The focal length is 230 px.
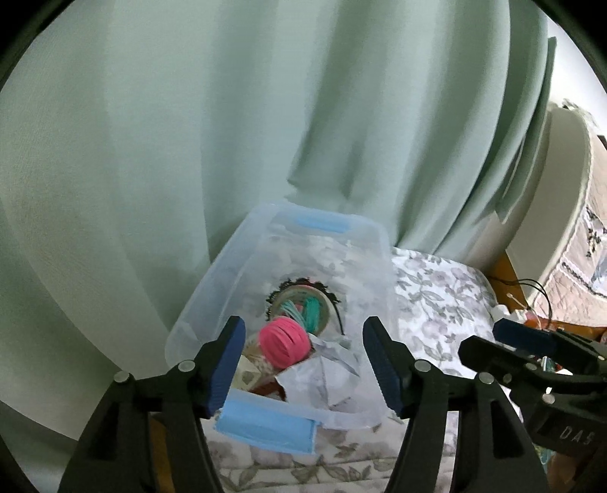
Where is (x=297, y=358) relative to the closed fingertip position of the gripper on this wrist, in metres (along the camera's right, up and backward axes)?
(-0.006, -0.085, -0.128)

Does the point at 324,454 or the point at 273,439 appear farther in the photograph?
the point at 324,454

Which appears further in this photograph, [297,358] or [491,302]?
[491,302]

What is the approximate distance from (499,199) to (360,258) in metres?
0.38

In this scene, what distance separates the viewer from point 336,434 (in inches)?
10.42

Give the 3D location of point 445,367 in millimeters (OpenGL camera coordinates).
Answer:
(270, -209, -347)

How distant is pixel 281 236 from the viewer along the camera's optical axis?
503 mm

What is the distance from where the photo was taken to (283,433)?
0.16 m

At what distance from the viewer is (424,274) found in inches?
20.73

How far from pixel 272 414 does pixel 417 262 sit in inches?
20.35

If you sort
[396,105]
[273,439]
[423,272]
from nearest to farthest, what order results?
[273,439] < [396,105] < [423,272]

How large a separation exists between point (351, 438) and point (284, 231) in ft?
1.34

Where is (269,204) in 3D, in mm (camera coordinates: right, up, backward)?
(-64, 102, -439)

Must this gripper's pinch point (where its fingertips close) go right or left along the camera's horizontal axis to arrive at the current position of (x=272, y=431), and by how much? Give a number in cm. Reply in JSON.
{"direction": "left", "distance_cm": 2.6}

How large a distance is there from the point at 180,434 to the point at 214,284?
25.3cm

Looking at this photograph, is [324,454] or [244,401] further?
[324,454]

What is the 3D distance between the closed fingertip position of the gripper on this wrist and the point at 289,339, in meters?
0.15

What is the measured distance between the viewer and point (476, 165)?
34.0 centimetres

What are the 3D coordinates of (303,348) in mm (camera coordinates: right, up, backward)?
(0, -107, -261)

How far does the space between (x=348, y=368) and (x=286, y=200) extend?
13.62 inches

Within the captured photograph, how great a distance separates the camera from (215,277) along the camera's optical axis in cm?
29.0

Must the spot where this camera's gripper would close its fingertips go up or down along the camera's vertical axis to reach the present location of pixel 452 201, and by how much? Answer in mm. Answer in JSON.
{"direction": "up", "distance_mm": 154}

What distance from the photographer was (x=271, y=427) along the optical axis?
0.16m

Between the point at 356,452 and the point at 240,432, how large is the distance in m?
0.20

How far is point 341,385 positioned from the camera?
0.20 metres

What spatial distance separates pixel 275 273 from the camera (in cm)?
47.8

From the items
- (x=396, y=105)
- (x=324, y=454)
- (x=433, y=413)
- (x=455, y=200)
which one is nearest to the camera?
(x=433, y=413)
